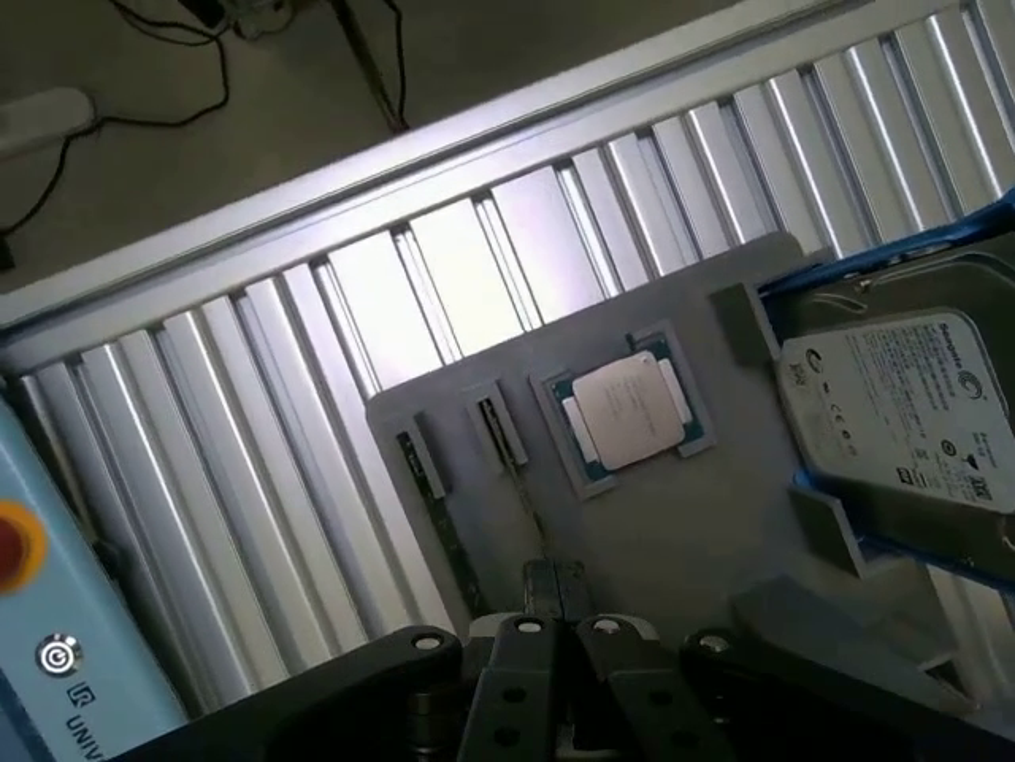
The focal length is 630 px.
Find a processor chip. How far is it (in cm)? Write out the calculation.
Position in the image: (635, 410)
Edges: (610, 364), (649, 458)
Span in the image = √((649 - 610)² + (458 - 364)²) = 102 px
Physical span ≈ 4.3 cm
Depth = focal length · physical span / span in the image = 630 · 4.3 / 102 = 26.6 cm
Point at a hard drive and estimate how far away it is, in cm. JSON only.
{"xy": [904, 407], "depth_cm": 19.2}
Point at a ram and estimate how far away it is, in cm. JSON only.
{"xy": [500, 432], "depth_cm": 25.2}
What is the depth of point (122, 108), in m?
1.114
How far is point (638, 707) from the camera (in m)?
0.081
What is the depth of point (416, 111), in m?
1.073
